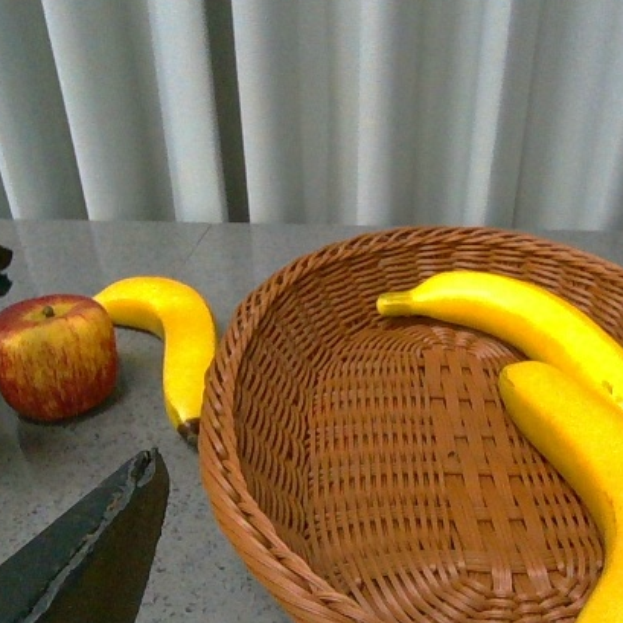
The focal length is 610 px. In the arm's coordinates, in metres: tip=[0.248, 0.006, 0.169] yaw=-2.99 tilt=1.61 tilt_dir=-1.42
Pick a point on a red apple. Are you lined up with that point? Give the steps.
Red apple: pixel (52, 355)
Spot straight below the gripper: below the image
Gap right in the image ≈ -0.172 m
Gap up in the image ≈ 0.206 m
Image right, in the arm's axes = (cos(yaw), sin(yaw)) = (cos(-2.99), sin(-2.99)) = (-0.989, -0.151)
Image up, in the arm's axes = (-sin(yaw), cos(yaw)) = (0.151, -0.989)
Move = gap right × image right + gap up × image up = -0.172 × (-0.989, -0.151) + 0.206 × (0.151, -0.989) = (0.201, -0.178) m
Target = tip + move = (0.248, 0.006) + (0.201, -0.178) = (0.449, -0.172) m
Distance to move = √(0.201² + (-0.178)²) = 0.268 m
Lined up (within 0.02 m)? 0.268 ≥ 0.02, so no
